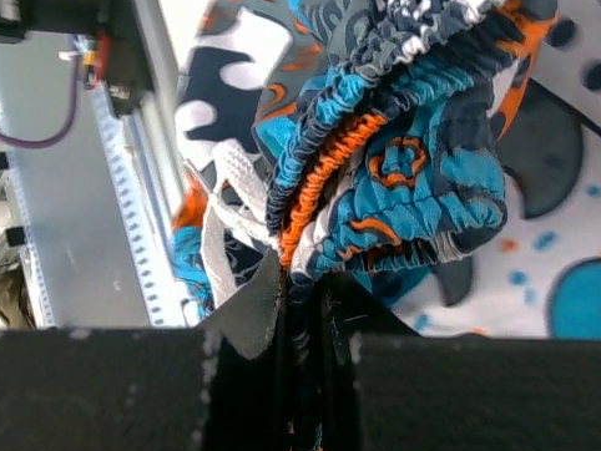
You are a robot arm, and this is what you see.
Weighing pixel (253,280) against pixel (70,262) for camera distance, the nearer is pixel (253,280).
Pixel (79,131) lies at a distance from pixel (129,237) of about 5.9 inches.
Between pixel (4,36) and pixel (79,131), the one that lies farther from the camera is pixel (79,131).
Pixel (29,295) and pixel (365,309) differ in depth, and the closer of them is pixel (365,309).
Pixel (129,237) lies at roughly 18.6 inches from the camera.
